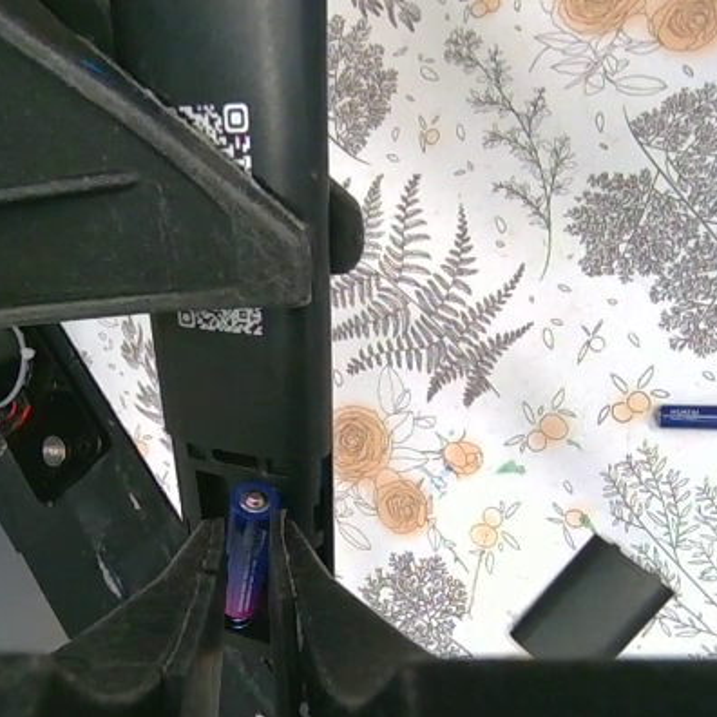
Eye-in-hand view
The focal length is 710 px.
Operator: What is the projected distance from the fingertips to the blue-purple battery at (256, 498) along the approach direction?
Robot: 0.007 meters.
